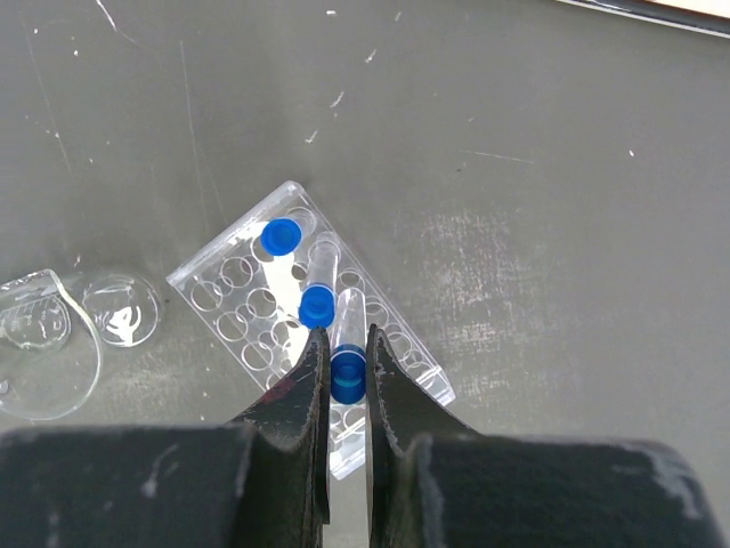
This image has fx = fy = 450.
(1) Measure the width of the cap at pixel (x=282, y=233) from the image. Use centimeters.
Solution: 1.4 cm
